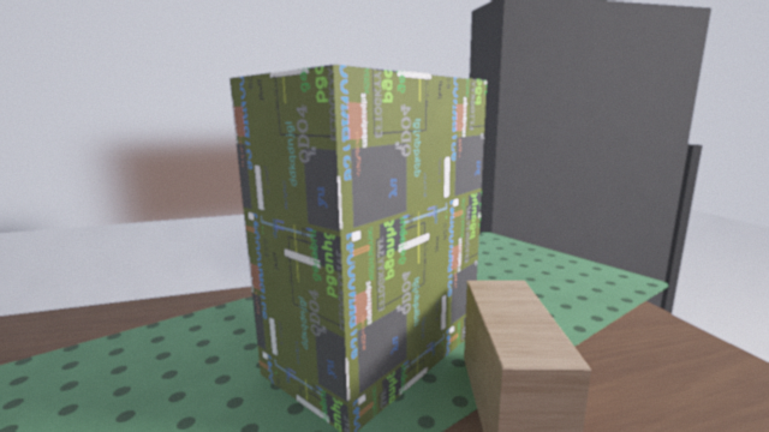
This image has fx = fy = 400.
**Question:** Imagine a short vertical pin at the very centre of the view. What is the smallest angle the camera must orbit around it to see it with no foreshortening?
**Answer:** 14 degrees

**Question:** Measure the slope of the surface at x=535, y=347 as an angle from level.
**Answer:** 0 degrees

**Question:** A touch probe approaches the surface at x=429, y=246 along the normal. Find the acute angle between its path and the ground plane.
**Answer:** 0 degrees

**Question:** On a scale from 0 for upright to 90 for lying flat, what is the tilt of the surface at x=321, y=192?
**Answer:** 0 degrees

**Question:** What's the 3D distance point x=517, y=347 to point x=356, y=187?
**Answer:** 0.131 meters

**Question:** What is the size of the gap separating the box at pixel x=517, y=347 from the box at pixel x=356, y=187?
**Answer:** 0.013 meters

